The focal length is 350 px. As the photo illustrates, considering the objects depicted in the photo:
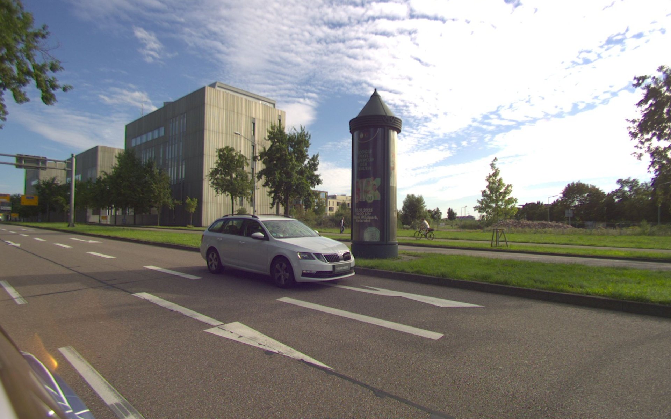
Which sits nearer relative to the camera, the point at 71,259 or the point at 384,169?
the point at 384,169

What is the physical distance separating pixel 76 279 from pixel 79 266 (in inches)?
107

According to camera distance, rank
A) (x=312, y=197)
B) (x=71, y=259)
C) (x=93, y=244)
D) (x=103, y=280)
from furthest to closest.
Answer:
(x=312, y=197) > (x=93, y=244) > (x=71, y=259) > (x=103, y=280)

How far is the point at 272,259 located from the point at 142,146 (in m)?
82.4

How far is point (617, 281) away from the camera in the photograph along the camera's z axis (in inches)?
259

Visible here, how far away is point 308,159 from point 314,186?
3.93m

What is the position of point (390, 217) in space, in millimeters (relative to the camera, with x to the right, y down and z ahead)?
(1859, 267, 10699)

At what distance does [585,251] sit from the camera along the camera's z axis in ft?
65.4

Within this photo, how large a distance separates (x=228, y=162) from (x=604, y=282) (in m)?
37.6

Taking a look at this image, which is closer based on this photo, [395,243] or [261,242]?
[261,242]

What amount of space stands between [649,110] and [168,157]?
228ft

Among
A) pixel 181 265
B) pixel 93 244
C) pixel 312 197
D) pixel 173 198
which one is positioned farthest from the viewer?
pixel 173 198

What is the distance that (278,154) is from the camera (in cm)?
3169

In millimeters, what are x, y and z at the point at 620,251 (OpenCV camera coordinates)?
(16053, 2351, 19301)

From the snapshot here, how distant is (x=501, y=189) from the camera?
20.6 meters

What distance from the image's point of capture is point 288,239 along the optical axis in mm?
7724

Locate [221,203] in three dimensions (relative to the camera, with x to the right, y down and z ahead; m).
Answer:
(-19.08, -0.87, 61.30)

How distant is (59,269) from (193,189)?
5398cm

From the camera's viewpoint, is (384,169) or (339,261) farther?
(384,169)

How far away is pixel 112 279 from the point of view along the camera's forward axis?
8.09m

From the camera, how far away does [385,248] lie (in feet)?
34.9

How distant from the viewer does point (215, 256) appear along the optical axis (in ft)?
28.4

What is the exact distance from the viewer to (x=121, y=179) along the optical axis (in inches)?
2238
